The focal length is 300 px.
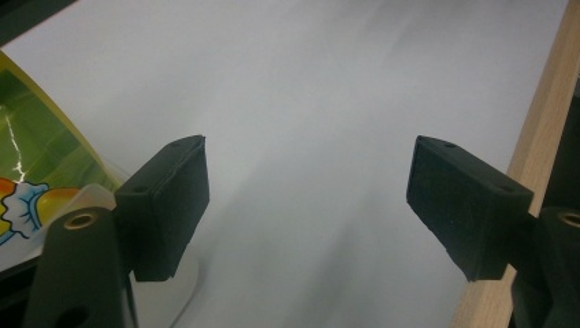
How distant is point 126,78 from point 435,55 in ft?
0.844

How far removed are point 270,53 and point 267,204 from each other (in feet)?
0.464

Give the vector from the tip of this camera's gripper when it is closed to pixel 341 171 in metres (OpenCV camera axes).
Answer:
(0.019, -0.002, 0.058)

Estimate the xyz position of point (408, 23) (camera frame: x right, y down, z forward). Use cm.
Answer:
(9.8, -11.4, 24.1)

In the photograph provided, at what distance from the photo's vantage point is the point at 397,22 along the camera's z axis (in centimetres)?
24.5

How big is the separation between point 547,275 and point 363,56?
0.197 m

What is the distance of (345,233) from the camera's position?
0.488 ft

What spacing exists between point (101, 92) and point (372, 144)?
23.5 cm

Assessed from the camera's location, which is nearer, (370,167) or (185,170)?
(185,170)

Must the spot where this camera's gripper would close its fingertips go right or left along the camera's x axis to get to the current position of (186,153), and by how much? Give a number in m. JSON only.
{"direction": "left", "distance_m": 0.042}

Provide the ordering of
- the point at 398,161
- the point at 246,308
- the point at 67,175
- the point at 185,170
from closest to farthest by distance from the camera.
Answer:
1. the point at 185,170
2. the point at 67,175
3. the point at 246,308
4. the point at 398,161

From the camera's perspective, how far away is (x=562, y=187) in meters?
0.162

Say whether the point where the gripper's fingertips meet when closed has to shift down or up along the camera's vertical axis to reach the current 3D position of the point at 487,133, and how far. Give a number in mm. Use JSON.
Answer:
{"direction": "up", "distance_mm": 24}

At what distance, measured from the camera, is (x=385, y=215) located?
151mm

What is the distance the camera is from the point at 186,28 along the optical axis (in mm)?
300

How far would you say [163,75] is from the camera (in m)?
0.257

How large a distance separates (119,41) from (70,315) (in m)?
0.332

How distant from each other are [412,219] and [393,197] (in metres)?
0.015

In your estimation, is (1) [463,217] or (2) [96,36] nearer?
(1) [463,217]

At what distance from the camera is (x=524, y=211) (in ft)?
0.234

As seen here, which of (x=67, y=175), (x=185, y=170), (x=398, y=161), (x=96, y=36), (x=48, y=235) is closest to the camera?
(x=48, y=235)

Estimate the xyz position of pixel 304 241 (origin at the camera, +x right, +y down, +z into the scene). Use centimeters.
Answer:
(0.8, 3.9, 15.0)

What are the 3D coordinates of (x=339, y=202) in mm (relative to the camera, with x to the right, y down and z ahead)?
(27, 21, 159)

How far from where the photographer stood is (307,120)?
0.197 meters

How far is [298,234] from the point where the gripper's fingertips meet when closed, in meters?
0.050

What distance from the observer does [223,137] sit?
0.201 m

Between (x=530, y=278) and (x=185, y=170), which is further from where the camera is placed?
(x=185, y=170)
